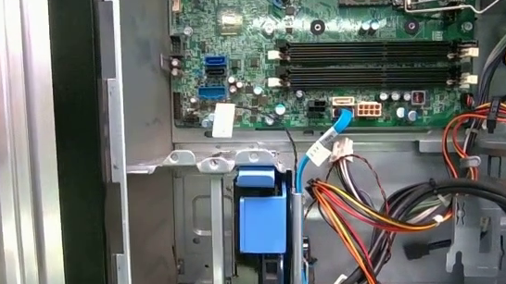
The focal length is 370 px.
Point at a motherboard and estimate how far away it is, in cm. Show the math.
Position in the image: (292, 29)
Edges: (170, 32), (473, 32)
Apparent size = 473 - 170 = 303 px
True size ~ 24.3 cm
Depth = focal length * true size / apparent size = 370 * 24.3 / 303 = 29.7 cm
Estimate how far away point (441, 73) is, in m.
0.29
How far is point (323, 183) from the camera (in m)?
0.27
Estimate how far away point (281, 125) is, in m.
0.30
